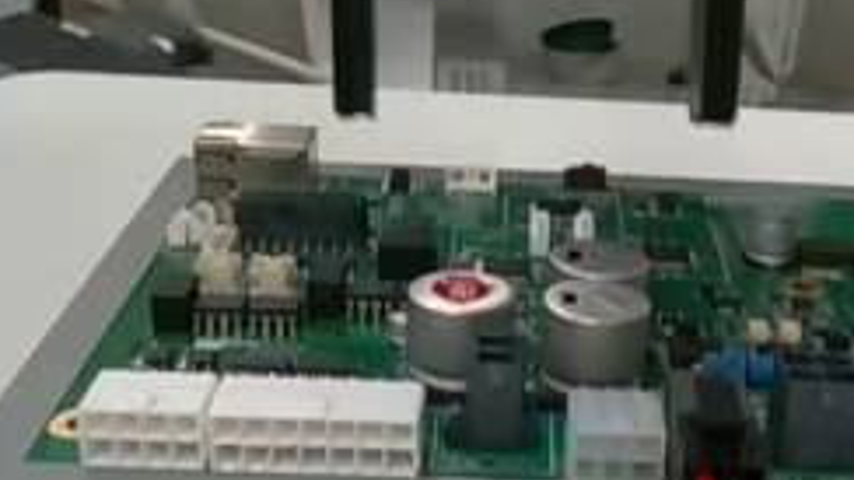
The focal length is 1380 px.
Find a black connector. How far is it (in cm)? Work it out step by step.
Position in the image: (719, 429)
Opposite edges: (670, 457), (764, 457)
Size in the image = 764 − 670 = 94 px
Real size ≈ 1.4 cm
Distance from the camera = focal length × real size ÷ size in the image = 1380 × 1.4 ÷ 94 = 20.6 cm
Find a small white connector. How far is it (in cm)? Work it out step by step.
Position in the image: (603, 436)
Opposite edges: (568, 437), (663, 437)
Size in the image = 663 − 568 = 95 px
Real size ≈ 1.4 cm
Distance from the camera = focal length × real size ÷ size in the image = 1380 × 1.4 ÷ 95 = 20.3 cm
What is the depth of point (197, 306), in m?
0.255
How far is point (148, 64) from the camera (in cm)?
183.8
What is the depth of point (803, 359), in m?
0.231
